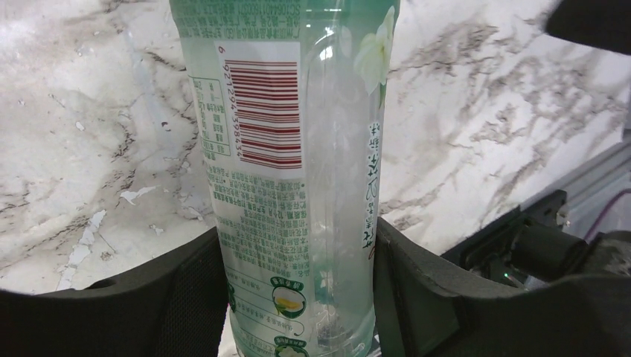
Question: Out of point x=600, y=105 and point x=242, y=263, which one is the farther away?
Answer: Point x=600, y=105 is more distant.

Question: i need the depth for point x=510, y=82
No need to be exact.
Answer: 321 mm, roughly.

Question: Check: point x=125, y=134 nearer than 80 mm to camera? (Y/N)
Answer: N

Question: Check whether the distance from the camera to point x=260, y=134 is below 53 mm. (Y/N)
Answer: N

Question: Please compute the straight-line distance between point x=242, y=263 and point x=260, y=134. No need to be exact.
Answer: Estimated: 44 mm.

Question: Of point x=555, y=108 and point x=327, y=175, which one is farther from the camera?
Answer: Point x=555, y=108 is further away.

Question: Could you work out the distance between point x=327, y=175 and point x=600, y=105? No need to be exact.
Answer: roughly 513 mm

